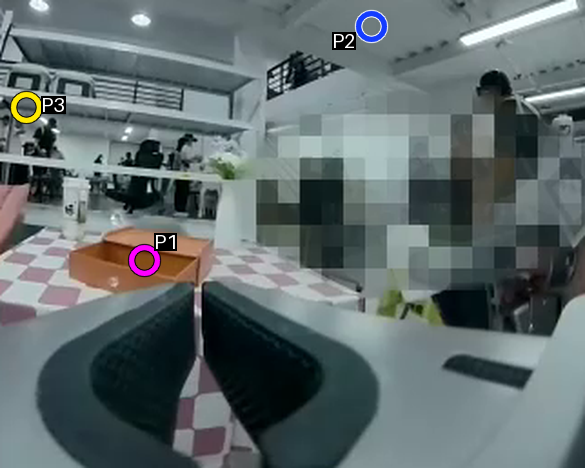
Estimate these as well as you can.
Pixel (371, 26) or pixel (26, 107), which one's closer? Pixel (26, 107)
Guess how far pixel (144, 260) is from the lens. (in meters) 0.572 meters
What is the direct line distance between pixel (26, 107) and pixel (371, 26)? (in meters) 3.717 meters
